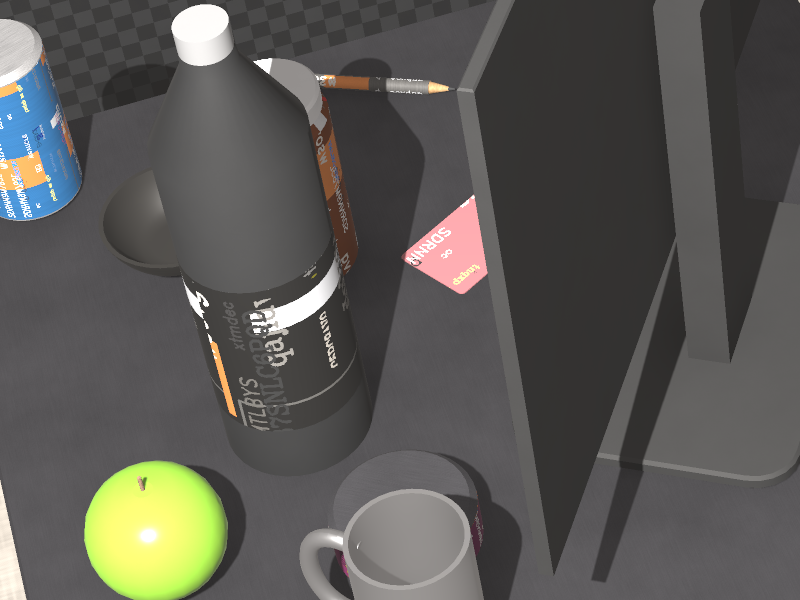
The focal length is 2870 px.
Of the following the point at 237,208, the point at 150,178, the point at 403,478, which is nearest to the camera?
the point at 237,208

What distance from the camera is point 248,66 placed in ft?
4.93

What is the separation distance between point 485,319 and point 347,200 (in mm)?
112

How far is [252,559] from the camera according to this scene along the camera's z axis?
5.362 feet

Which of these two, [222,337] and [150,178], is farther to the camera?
[150,178]

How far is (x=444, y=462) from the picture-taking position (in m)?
1.62

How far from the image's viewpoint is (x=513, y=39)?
4.152 ft

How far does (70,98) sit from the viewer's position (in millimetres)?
2323

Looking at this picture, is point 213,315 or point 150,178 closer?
point 213,315

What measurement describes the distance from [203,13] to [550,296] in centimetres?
25.1

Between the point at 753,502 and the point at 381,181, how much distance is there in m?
0.36

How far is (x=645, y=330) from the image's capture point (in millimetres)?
1700

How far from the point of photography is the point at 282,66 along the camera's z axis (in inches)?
67.23

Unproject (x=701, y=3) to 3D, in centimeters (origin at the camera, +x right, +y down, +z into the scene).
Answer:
(15.6, -15.3, 148.4)

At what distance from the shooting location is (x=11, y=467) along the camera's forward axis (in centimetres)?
170.9

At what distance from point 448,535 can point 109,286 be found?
0.37 metres

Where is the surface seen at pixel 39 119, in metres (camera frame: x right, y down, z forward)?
(-0.226, -0.113, 1.801)
